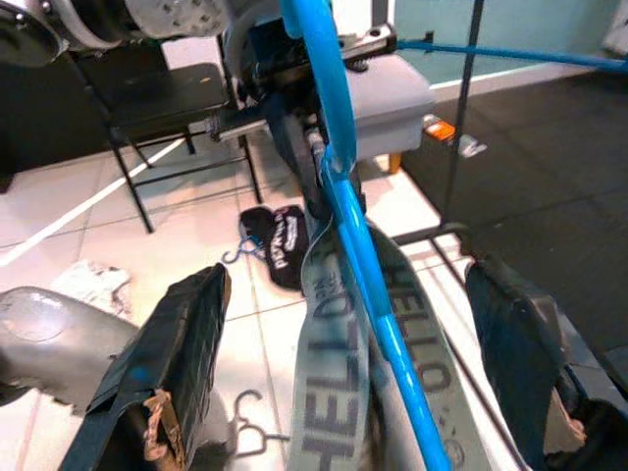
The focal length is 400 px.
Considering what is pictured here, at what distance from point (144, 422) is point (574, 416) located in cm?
7.0

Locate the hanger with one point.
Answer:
(343,196)

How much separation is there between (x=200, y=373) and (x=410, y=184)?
4.370 ft

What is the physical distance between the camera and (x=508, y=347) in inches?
3.22

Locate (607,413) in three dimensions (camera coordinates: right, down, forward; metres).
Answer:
(0.045, 0.028, 0.061)

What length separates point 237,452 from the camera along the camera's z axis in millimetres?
842

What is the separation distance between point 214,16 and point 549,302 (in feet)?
0.77

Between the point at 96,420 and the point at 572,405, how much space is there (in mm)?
77

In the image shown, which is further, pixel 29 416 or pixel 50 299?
pixel 29 416

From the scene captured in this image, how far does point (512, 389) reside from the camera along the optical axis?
8.1cm

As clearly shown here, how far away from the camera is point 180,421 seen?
70 millimetres

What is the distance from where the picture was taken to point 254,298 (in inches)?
43.00

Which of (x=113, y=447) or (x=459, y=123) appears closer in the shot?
(x=113, y=447)

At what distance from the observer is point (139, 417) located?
64mm

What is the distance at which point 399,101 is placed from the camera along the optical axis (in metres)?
1.13

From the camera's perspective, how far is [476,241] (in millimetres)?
1113

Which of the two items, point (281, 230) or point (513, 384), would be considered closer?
point (513, 384)

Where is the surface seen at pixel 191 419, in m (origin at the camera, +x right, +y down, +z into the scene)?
(-0.024, 0.036, 0.075)
